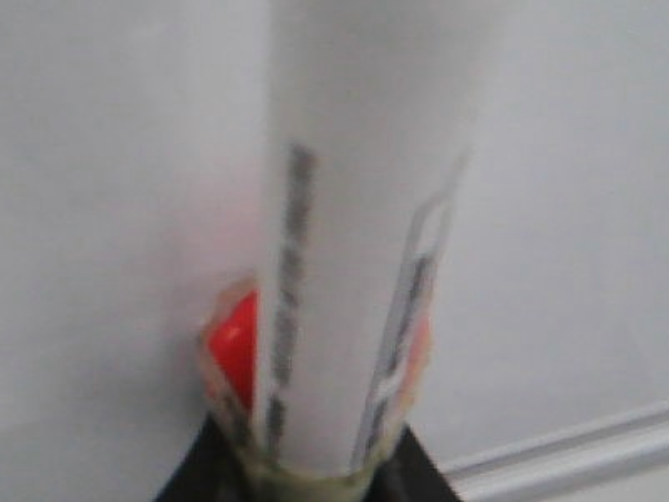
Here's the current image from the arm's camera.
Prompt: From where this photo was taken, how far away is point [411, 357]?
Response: 0.080 meters

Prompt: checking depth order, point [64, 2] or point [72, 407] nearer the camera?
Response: point [64, 2]

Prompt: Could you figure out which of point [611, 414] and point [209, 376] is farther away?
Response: point [611, 414]

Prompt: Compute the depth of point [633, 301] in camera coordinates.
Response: 0.129 meters

